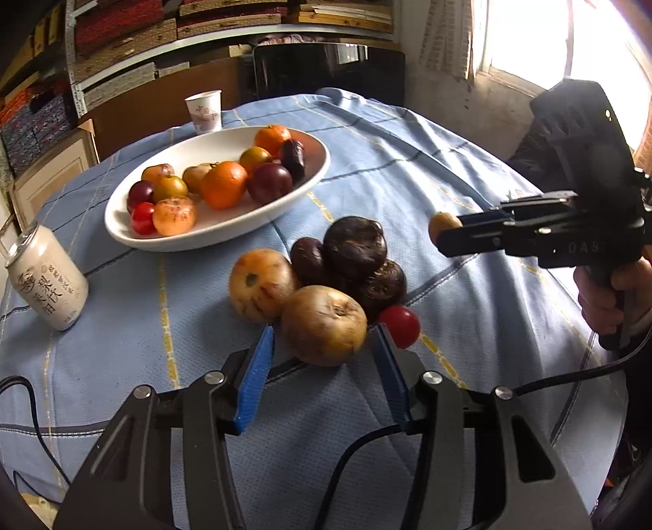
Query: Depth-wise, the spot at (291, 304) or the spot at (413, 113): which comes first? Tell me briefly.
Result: the spot at (291, 304)
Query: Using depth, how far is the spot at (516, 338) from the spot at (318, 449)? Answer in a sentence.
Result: They're about 15.5 centimeters apart.
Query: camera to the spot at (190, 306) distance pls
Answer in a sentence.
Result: It's roughly 16.3 centimeters from the lens.
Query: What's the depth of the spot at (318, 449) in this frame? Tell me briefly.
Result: 10.6 centimeters from the camera.
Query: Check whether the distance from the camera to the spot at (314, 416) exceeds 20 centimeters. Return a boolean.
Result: False
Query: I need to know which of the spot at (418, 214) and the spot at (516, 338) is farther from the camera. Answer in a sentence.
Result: It's the spot at (418, 214).
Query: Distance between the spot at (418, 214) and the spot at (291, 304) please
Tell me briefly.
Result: 17.3 centimeters
